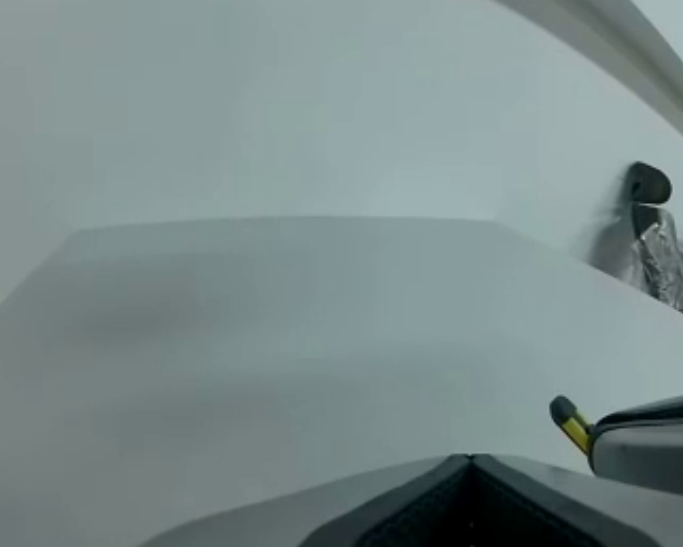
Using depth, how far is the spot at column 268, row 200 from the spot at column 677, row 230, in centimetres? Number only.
209.9
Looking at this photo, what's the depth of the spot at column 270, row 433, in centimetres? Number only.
20.9
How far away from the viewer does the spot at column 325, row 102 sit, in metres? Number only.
0.625
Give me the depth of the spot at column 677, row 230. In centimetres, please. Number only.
117.0
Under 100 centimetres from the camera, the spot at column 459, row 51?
Yes.
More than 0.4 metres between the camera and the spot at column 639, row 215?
Yes.
